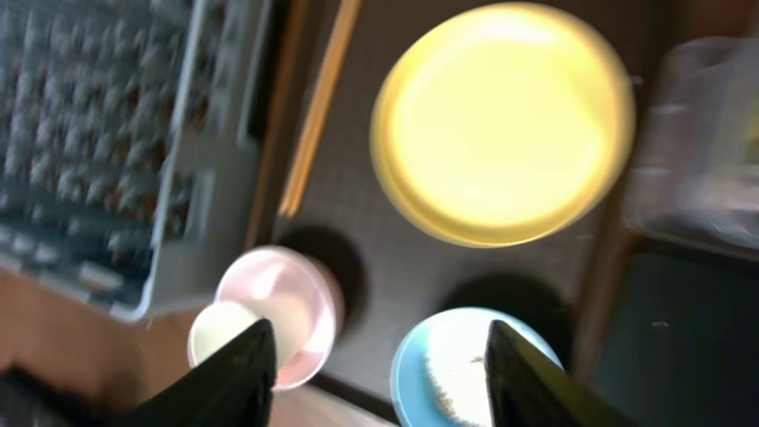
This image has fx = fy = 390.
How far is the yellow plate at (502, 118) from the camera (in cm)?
29.2
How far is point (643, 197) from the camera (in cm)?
27.8
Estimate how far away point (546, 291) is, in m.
0.300
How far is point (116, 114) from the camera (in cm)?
43.7
